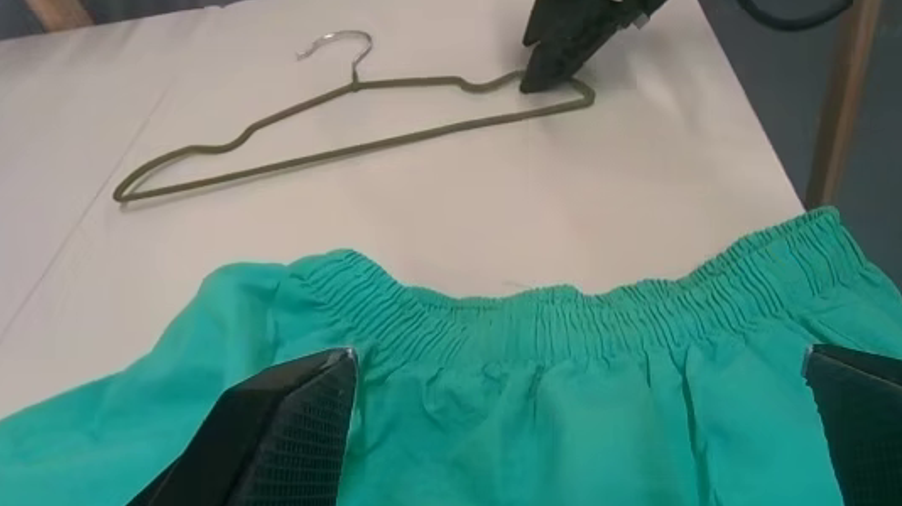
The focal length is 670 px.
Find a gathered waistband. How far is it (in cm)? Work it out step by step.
Location: (777, 269)
Opposite edges: (334, 316), (876, 269)
Span in pixels = sqrt((876 - 334)**2 + (316 - 269)**2) = 544 px
Physical span ~ 19.7 cm
Distance = focal length * physical span / span in pixels = 670 * 19.7 / 544 = 24.3 cm
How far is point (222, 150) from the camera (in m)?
0.389
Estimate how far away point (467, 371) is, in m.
0.231
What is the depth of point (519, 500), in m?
0.192
